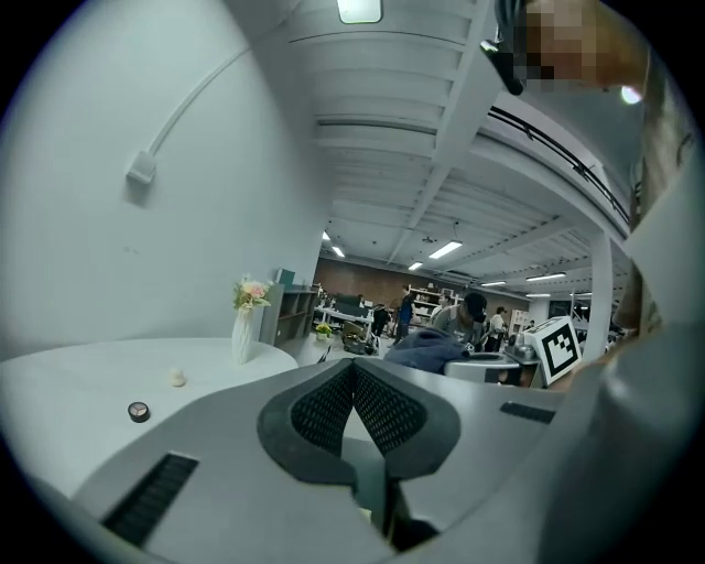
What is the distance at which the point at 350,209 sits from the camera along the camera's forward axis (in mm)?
3139

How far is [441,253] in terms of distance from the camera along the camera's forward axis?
11.071 ft

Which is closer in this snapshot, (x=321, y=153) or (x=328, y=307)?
(x=321, y=153)

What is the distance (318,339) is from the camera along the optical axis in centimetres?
198.1

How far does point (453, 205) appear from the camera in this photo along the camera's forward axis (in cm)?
222.8

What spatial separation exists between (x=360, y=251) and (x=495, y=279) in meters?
4.289

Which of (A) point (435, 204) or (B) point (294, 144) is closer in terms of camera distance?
(B) point (294, 144)

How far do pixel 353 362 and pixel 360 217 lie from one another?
3611 millimetres

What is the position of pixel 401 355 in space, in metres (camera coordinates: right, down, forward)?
(0.075, 0.111, 0.231)

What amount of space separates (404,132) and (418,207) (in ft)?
4.201

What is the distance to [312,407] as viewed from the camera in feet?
0.222

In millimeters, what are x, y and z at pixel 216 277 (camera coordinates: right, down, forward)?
(-694, -22, 723)

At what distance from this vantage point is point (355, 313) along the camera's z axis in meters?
4.085

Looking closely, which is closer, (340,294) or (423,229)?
(423,229)

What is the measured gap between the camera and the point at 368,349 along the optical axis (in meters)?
3.729

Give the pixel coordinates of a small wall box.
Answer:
[142,167]

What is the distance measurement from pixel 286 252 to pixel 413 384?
1500mm

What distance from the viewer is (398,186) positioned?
2.144 meters
